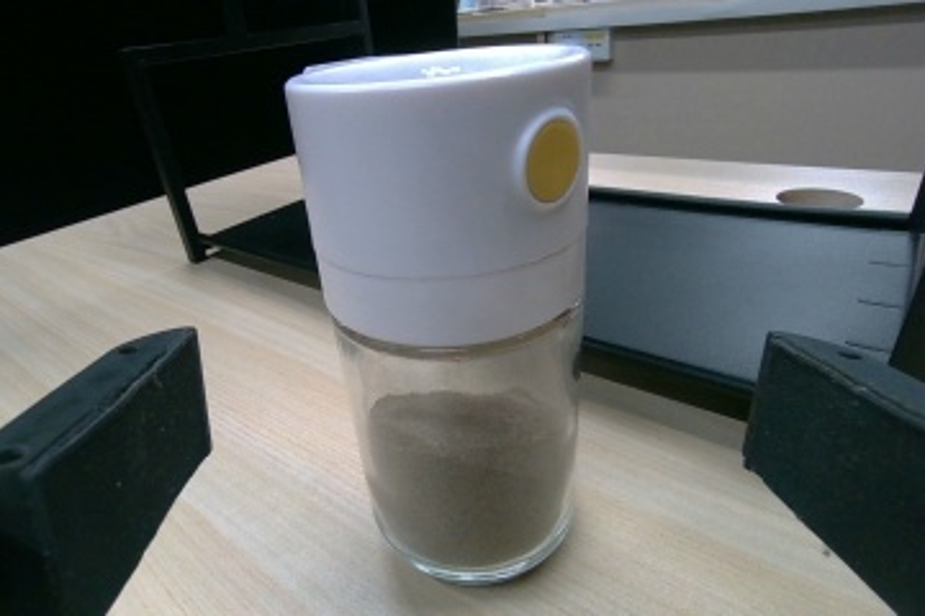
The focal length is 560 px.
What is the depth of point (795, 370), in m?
0.079
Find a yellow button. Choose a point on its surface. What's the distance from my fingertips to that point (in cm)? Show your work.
Where the fingertips would meet: at (464, 340), depth ≈ 11.2 cm
Yellow button: at (551, 160), depth ≈ 10.1 cm
Ahead = object depth - fingertip depth = 10.1 - 11.2 = -1.1 cm
Right of the fingertips ≈ 1.5 cm
Down from the fingertips ≈ -3.3 cm
Total distance = √(ahead² + right² + down²) = √((-1.1)² + 1.5² + (-3.3)²) = 3.8 cm
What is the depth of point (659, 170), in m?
0.488
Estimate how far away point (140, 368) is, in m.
0.076
